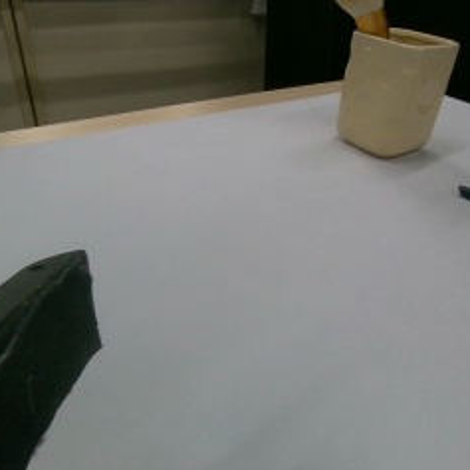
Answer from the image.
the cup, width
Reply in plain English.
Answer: 9.4 centimetres, roughly.
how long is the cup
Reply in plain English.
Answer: It's 13.7 centimetres long.
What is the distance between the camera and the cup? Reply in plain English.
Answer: 38.6 centimetres.
